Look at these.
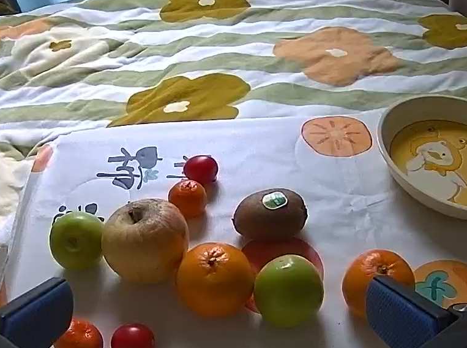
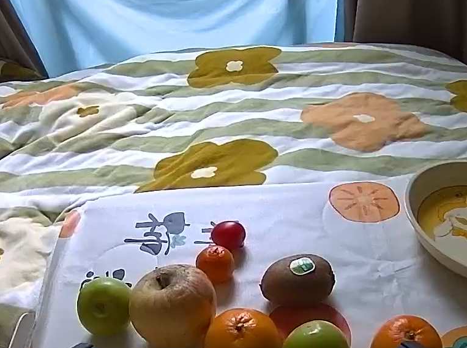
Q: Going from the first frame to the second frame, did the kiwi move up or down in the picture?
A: down
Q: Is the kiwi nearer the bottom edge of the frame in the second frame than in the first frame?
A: yes
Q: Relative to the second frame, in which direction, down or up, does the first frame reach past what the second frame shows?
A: down
